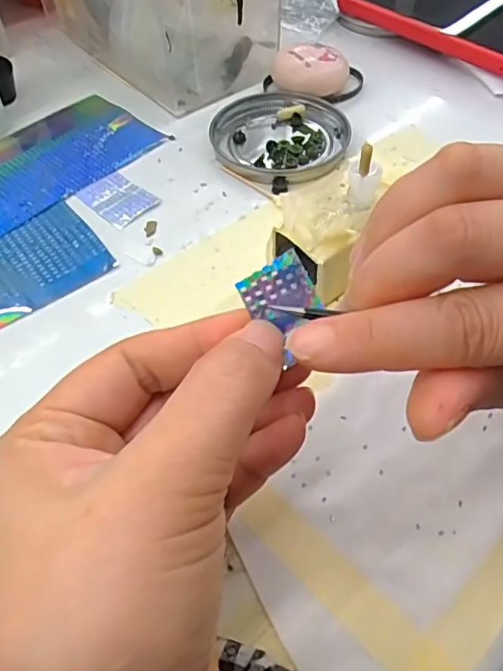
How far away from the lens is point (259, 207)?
0.287m

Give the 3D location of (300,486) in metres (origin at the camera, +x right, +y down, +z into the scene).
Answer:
(0.017, 0.053, 0.199)

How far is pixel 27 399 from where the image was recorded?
0.227 meters

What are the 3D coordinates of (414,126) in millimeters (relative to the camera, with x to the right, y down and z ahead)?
(100, -128, 330)

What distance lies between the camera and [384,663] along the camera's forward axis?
165 mm

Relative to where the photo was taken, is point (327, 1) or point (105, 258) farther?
point (327, 1)

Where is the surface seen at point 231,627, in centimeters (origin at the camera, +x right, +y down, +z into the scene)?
(-0.6, 8.8, 17.4)

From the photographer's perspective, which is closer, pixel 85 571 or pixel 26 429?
pixel 85 571

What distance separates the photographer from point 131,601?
0.106 m

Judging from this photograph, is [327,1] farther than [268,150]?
Yes

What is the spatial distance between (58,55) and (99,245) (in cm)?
20.4

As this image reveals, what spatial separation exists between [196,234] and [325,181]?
0.079 metres

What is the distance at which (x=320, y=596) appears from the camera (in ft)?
0.580

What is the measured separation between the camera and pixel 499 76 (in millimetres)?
343

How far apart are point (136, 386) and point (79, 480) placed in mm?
34

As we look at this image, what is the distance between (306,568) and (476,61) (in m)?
0.329

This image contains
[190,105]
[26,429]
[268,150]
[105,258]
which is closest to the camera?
[26,429]

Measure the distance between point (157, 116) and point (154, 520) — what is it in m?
0.289

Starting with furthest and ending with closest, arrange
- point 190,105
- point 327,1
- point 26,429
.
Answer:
point 327,1, point 190,105, point 26,429

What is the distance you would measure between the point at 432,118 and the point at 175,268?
0.641 feet

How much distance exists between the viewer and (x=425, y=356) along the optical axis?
5.33 inches

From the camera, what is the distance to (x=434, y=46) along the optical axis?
0.363 meters

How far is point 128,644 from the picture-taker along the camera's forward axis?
103 millimetres
